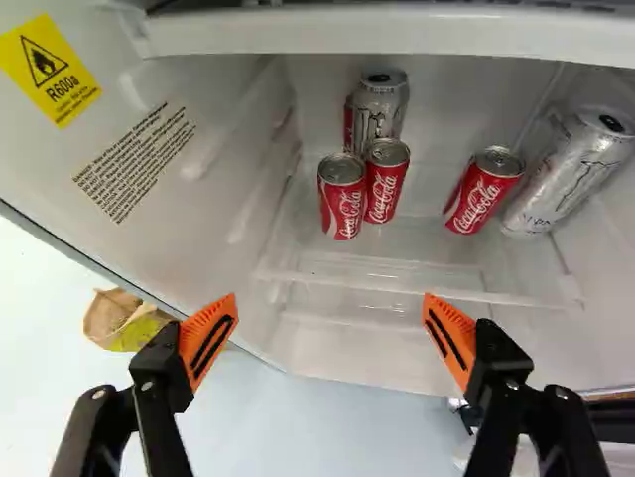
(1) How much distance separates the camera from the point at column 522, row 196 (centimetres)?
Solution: 28.1
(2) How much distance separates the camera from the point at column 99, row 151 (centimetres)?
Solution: 11.1
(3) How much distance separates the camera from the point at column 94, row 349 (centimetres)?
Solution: 65.2
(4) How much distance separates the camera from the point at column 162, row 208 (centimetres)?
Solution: 15.2
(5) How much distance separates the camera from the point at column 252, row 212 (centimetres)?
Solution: 27.3
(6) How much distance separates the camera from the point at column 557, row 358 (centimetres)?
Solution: 29.2
